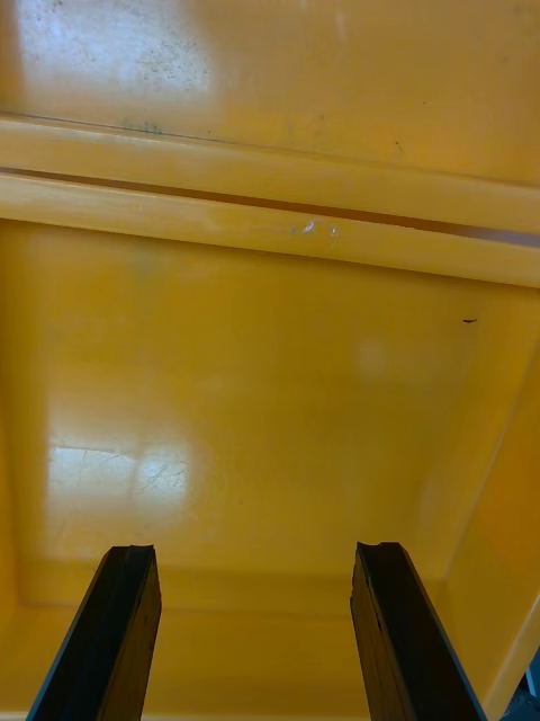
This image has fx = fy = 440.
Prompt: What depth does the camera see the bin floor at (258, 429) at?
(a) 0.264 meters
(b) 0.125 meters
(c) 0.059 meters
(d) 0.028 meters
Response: (a) 0.264 meters

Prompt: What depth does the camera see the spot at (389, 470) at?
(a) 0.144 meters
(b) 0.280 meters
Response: (b) 0.280 meters

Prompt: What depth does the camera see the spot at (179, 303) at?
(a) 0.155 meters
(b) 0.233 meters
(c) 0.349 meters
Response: (b) 0.233 meters

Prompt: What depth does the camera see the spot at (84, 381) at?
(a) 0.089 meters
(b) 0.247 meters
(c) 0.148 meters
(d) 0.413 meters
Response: (b) 0.247 meters

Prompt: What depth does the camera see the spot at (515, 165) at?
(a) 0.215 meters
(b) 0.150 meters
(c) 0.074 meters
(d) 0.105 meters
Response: (a) 0.215 meters

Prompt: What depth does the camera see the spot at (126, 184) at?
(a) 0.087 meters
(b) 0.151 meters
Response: (b) 0.151 meters

